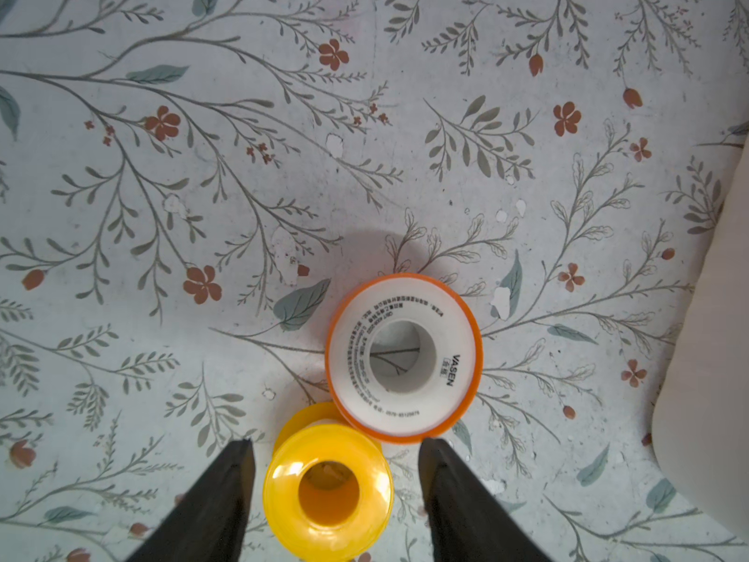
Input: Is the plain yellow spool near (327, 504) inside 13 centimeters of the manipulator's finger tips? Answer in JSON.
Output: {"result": true}
